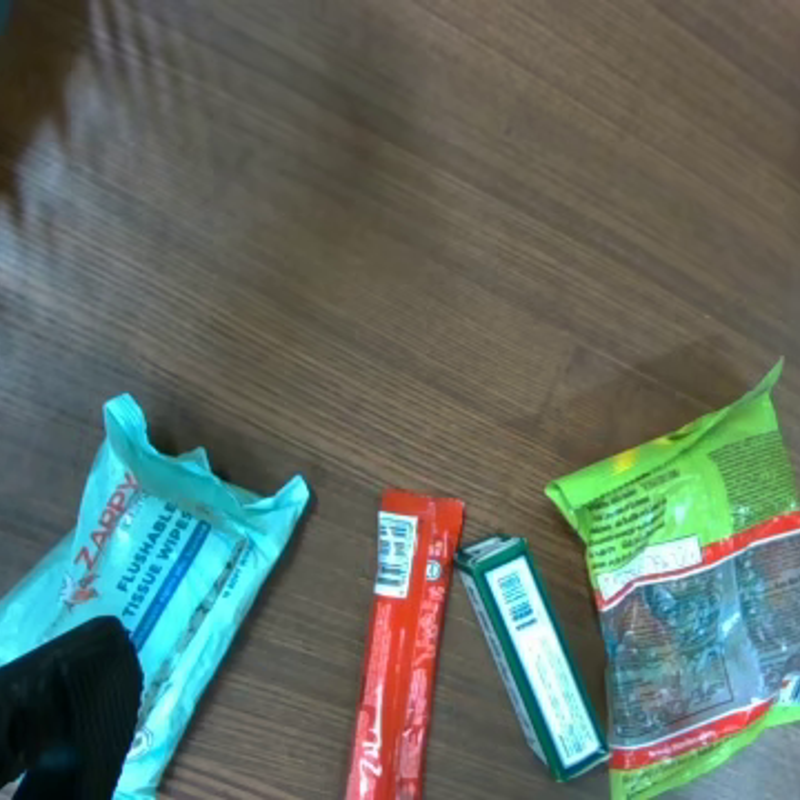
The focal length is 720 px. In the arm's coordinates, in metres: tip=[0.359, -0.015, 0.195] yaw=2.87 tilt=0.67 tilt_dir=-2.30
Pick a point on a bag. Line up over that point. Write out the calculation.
Bag: pixel (165, 558)
Spot straight below the gripper: (325, 548)
Gap right in the image: about -0.057 m
Gap up in the image: about -0.001 m
Image right, in the arm's axes = (cos(yaw), sin(yaw)) = (cos(2.87), sin(2.87)) = (-0.963, 0.268)
Image up, in the arm's axes = (-sin(yaw), cos(yaw)) = (-0.268, -0.963)
Move = gap right * image right + gap up * image up = -0.057 * (-0.963, 0.268) + (-0.001) * (-0.268, -0.963) = (0.055, -0.014) m
Goal = tip + move = (0.359, -0.015) + (0.055, -0.014) = (0.414, -0.029) m
Length of the move = sqrt(0.055^2 + (-0.014)^2) = 0.057 m
Already lined up (within 0.02 m)? 0.057 >= 0.02, so no
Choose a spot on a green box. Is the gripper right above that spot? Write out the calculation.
Green box: pixel (501, 576)
Spot straight below the gripper: (325, 548)
Gap right in the image: about 0.063 m
Gap up in the image: about -0.009 m
Image right, in the arm's axes = (cos(yaw), sin(yaw)) = (cos(2.87), sin(2.87)) = (-0.963, 0.268)
Image up, in the arm's axes = (-sin(yaw), cos(yaw)) = (-0.268, -0.963)
Move = gap right * image right + gap up * image up = 0.063 * (-0.963, 0.268) + (-0.009) * (-0.268, -0.963) = (-0.058, 0.026) m
Goal = tip + move = (0.359, -0.015) + (-0.058, 0.026) = (0.301, 0.011) m
Length of the move = sqrt((-0.058)^2 + 0.026^2) = 0.064 m
Lined up (within 0.02 m)? 0.064 >= 0.02, so no
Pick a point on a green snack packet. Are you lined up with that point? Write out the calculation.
Green snack packet: pixel (683, 512)
Spot straight below the gripper: (325, 548)
Gap right in the image: about 0.142 m
Gap up in the image: about 0.016 m
Image right, in the arm's axes = (cos(yaw), sin(yaw)) = (cos(2.87), sin(2.87)) = (-0.963, 0.268)
Image up, in the arm's axes = (-sin(yaw), cos(yaw)) = (-0.268, -0.963)
Move = gap right * image right + gap up * image up = 0.142 * (-0.963, 0.268) + 0.016 * (-0.268, -0.963) = (-0.141, 0.023) m
Goal = tip + move = (0.359, -0.015) + (-0.141, 0.023) = (0.218, 0.008) m
Length of the move = sqrt((-0.141)^2 + 0.023^2) = 0.143 m
Lined up (within 0.02 m)? 0.143 >= 0.02, so no
